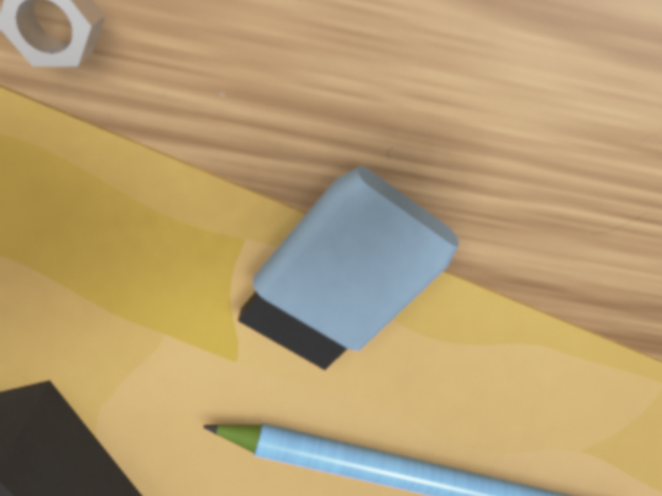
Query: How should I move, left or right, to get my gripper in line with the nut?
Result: Left.
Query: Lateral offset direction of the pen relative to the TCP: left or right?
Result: Right.
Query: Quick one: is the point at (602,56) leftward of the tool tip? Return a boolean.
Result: False
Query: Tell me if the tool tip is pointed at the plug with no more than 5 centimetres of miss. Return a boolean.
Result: True
